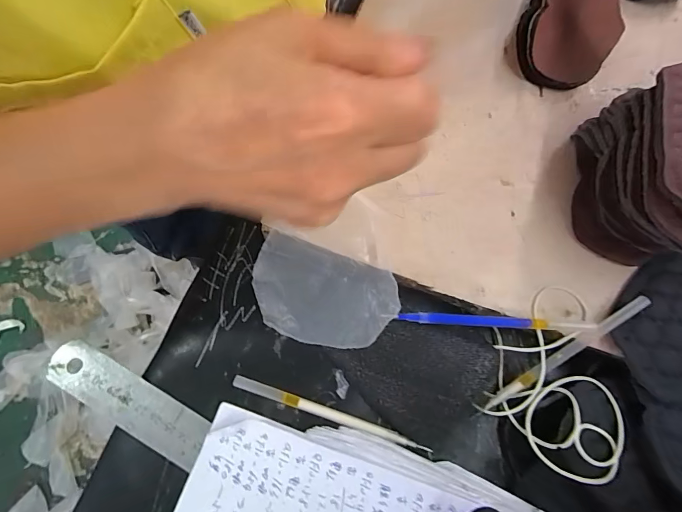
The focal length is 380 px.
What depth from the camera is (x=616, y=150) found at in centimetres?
22.3

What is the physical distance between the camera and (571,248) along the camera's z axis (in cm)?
24.3

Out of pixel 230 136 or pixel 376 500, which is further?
pixel 376 500

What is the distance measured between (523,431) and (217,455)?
17.6cm

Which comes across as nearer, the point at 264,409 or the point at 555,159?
the point at 264,409

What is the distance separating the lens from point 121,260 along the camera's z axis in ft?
3.056

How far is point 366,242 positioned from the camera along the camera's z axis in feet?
0.751

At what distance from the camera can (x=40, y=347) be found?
2.944 ft

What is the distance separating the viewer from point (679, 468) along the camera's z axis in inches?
8.00

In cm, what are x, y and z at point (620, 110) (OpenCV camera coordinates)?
(17.1, -8.9, 23.3)

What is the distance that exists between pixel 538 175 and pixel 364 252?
0.134 metres

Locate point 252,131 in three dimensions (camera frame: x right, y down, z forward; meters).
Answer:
(-0.030, -0.041, 0.126)

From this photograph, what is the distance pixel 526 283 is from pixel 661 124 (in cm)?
10.8

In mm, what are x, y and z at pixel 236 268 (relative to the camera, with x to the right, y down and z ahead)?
(-67, 8, 244)

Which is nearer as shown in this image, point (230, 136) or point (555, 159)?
point (230, 136)

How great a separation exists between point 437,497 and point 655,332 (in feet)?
0.524

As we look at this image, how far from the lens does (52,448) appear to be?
83.7 cm

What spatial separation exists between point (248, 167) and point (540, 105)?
0.236 metres

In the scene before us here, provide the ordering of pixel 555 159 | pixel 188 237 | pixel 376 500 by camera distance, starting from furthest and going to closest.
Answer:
pixel 188 237 → pixel 555 159 → pixel 376 500

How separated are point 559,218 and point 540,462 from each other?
0.483 ft

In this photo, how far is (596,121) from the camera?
0.250 metres

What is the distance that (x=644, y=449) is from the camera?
8.21 inches

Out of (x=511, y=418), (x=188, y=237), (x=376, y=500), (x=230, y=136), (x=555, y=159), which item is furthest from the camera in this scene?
(x=188, y=237)
